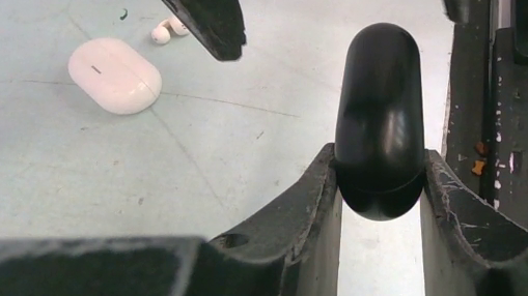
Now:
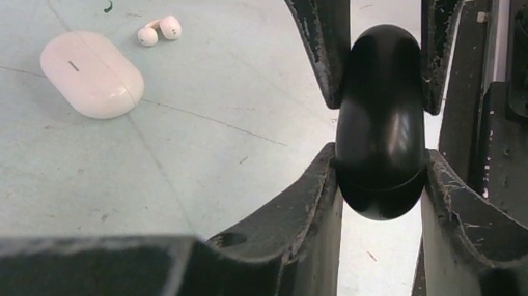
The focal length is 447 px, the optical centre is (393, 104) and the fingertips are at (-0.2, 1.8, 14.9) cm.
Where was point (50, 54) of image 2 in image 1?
[76, 63]
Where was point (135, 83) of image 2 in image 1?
[153, 78]
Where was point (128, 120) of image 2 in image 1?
[151, 113]
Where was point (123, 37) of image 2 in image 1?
[140, 39]
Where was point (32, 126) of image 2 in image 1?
[70, 129]
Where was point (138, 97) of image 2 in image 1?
[158, 91]
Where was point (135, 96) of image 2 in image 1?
[155, 90]
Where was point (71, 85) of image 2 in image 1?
[97, 88]
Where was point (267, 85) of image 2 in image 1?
[275, 64]
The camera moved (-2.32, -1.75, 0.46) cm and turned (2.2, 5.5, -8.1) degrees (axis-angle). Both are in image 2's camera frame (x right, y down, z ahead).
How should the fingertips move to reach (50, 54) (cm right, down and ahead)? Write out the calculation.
Match in image 1: (76, 63)
Lens distortion: small
Corrected for the turn = (76, 63) rotated by (-2.2, -5.5, 8.1) degrees = (17, 27)
Shift in x = 17 − 50 = -33 px
Pixels from centre = 17 − 393 = -376 px
Depth = (focal length × move right − pixels from centre × move ahead) ÷ shift = (447 × (-2.32) − (-376) × 0.46) ÷ (-33) = (-1037.04 − (-172.96)) ÷ (-33) = -864.08 ÷ (-33) = 26.2 cm
Right of the camera ≈ -20.3 cm
Down from the camera ≈ -3.0 cm
From the fingertips = (right, down, depth) − fingertips = (-20.3, -3.0, 26.2) − (-0.2, 1.8, 14.9) = (-20.1, -4.8, 11.3) cm
Would closing now pinch that exact spot? no
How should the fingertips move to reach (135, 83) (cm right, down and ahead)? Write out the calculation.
Match in image 1: (153, 78)
Lens distortion: small
Corrected for the turn = (153, 78) rotated by (-2.2, -5.5, 8.1) degrees = (101, 56)
Shift in x = 101 − 135 = -34 px
Pixels from centre = 101 − 393 = -292 px
Depth = (focal length × move right − pixels from centre × move ahead) ÷ shift = (447 × (-2.32) − (-292) × 0.46) ÷ (-34) = (-1037.04 − (-134.32)) ÷ (-34) = -902.72 ÷ (-34) = 26.6 cm
Right of the camera ≈ -15.5 cm
Down from the camera ≈ -1.3 cm
From the fingertips = (right, down, depth) − fingertips = (-15.5, -1.3, 26.6) − (-0.2, 1.8, 14.9) = (-15.3, -3.1, 11.7) cm
Would closing now pinch that exact spot? no
